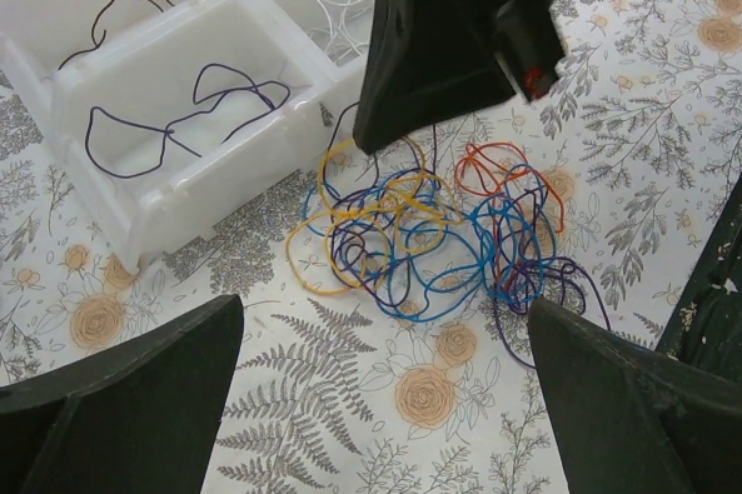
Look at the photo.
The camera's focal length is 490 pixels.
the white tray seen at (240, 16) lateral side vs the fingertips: left
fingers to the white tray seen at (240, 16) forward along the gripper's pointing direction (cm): 27.7
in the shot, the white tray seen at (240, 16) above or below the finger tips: above
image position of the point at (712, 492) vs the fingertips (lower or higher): lower
